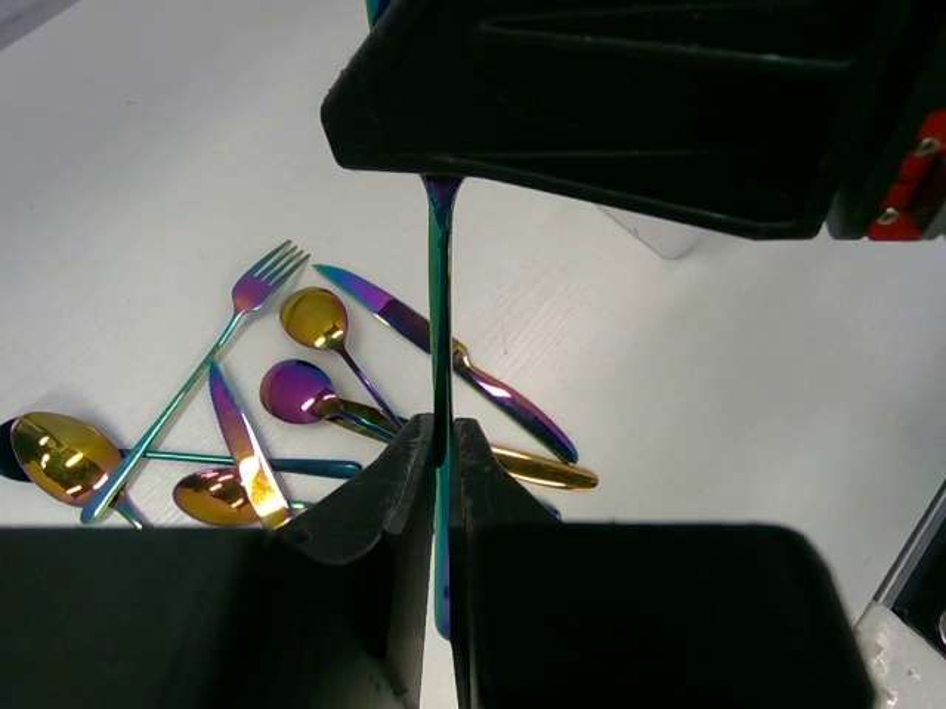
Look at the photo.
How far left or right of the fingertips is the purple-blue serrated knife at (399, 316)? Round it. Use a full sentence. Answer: The lateral move that lines the hand up with the purple-blue serrated knife at (399, 316) is 4 centimeters left.
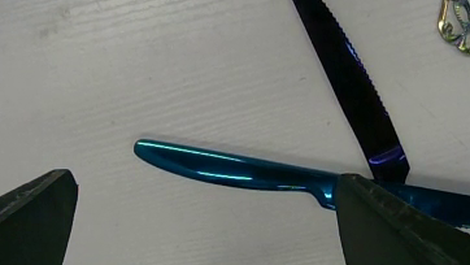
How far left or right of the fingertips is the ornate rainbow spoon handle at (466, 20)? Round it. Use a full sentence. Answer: The lateral move that lines the hand up with the ornate rainbow spoon handle at (466, 20) is 12 centimeters right.
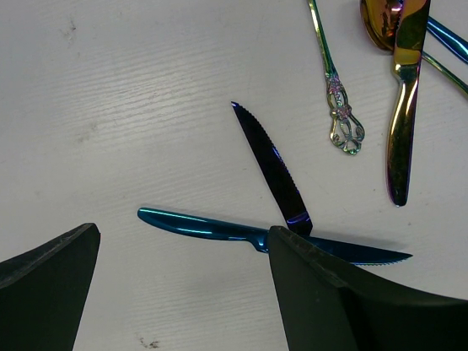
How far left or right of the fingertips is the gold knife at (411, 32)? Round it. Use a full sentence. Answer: The lateral move that lines the hand up with the gold knife at (411, 32) is 16 centimeters right.
